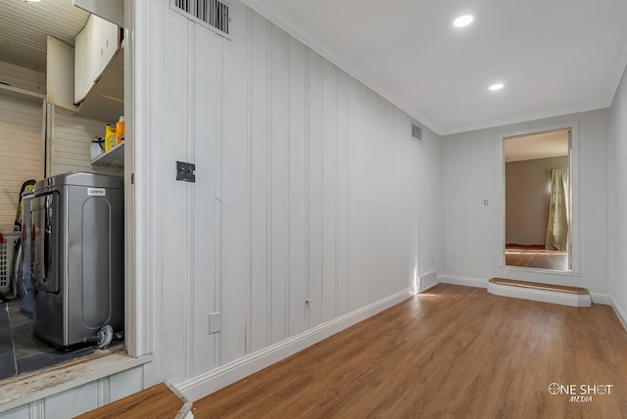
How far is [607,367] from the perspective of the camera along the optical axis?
2.21m

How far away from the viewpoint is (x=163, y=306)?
1.63m

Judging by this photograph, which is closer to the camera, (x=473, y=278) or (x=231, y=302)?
(x=231, y=302)

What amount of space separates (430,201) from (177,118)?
4.26 meters

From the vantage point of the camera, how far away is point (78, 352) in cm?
155

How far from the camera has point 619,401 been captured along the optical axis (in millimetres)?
1793

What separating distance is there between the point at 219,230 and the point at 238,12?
59.8 inches

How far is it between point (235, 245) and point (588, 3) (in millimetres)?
3067

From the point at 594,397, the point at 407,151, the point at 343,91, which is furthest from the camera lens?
the point at 407,151

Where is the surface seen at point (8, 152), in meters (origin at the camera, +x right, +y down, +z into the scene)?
(-3.21, -0.60, 3.11)

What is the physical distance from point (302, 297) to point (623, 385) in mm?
2265

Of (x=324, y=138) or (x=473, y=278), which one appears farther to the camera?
(x=473, y=278)

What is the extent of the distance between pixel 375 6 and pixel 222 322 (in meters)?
2.49

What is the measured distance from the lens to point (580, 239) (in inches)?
163

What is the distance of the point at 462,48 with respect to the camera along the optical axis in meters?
2.74

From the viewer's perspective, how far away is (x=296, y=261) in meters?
2.44

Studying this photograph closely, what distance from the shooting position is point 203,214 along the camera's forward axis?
1.83m

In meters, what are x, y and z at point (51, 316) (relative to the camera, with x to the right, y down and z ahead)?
(-1.42, 0.58, 1.61)

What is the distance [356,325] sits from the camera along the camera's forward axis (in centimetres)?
306

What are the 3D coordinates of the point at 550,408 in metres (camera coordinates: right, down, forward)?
(1.38, 1.16, 1.72)

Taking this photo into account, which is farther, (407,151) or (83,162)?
(407,151)

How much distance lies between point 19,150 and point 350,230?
3.64 m

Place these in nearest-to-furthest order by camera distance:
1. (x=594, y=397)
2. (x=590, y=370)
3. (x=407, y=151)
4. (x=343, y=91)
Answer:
(x=594, y=397) → (x=590, y=370) → (x=343, y=91) → (x=407, y=151)
